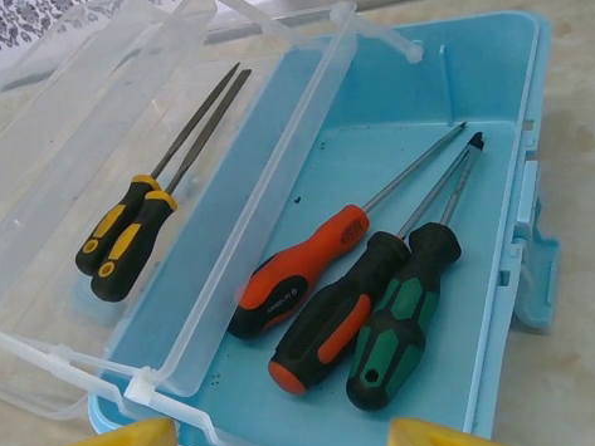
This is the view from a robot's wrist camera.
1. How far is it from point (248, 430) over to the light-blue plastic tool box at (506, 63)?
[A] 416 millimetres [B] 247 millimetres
B
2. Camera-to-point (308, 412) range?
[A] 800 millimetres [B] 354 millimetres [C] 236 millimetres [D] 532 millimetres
C
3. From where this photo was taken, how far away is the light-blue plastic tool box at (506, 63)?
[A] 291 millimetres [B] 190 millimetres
A
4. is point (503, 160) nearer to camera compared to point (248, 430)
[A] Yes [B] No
B
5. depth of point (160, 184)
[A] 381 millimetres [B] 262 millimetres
B
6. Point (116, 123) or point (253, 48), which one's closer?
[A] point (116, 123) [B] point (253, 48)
A
